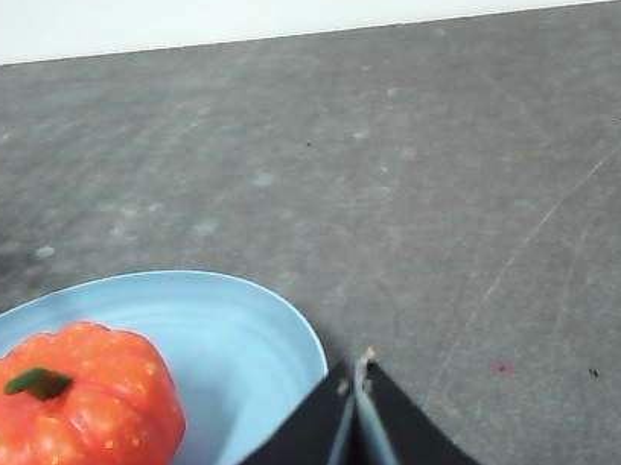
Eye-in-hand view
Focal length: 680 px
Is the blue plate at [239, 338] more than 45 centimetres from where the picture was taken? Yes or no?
No
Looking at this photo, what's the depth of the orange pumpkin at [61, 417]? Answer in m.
About 0.233 metres.
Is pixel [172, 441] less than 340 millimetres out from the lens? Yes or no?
Yes
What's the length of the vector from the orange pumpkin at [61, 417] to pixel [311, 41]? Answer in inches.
~22.7 inches
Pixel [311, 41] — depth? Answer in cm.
About 73.9 centimetres.
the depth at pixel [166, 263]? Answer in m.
Somewhere near 0.408 metres.
